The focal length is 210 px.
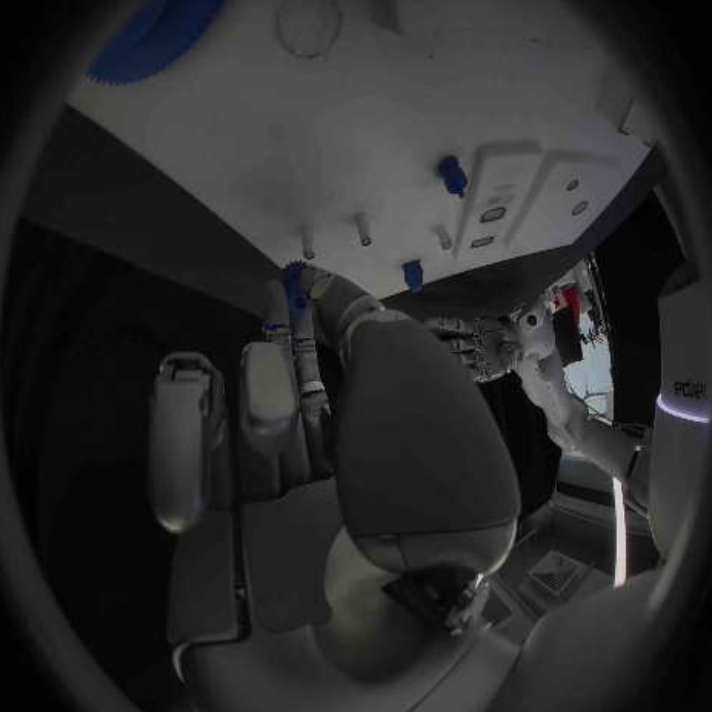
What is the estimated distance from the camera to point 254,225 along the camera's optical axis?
0.376 feet

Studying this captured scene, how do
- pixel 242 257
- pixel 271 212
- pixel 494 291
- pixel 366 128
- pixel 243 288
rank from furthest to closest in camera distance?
1. pixel 494 291
2. pixel 243 288
3. pixel 242 257
4. pixel 271 212
5. pixel 366 128

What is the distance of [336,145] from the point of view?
8.4cm

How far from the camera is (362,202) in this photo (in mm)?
124

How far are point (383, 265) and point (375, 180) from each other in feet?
0.311

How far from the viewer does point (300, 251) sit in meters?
0.153

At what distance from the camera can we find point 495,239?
175 millimetres

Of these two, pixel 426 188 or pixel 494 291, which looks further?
pixel 494 291

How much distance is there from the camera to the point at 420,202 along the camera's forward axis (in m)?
0.132

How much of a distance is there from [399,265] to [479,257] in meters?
0.101

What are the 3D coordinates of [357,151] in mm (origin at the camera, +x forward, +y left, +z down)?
(90, -2, -88)

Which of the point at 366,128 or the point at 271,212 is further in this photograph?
the point at 271,212

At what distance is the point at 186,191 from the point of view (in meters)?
0.076

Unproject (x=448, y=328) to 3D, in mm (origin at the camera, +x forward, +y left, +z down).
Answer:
(307, -146, -35)

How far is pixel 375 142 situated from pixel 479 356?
0.301 meters

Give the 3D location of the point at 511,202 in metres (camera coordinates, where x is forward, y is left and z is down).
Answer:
(0.127, -0.131, -0.102)

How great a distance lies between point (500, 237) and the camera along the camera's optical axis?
0.568ft

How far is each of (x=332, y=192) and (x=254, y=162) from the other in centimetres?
5.0

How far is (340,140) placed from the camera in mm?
83

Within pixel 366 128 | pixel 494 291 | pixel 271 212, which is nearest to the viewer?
pixel 366 128

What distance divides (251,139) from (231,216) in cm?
4.6

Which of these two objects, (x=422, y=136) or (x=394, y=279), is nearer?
(x=422, y=136)

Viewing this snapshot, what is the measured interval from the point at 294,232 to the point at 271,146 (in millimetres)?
59
